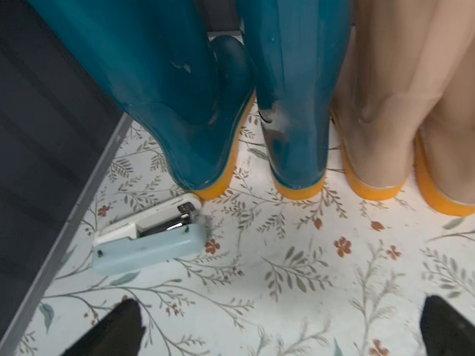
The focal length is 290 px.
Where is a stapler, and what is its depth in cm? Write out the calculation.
Pixel: (147, 236)
Edge pixels: (139, 211), (155, 263)
Size in pixels = √((155 − 139)² + (263 − 211)²) = 54 px
True size ≈ 4.9 cm
Depth = focal length × true size / size in pixels = 290 × 4.9 / 54 = 26.3 cm
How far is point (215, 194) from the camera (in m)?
0.308
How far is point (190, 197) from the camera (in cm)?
28.7
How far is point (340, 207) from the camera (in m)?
0.292
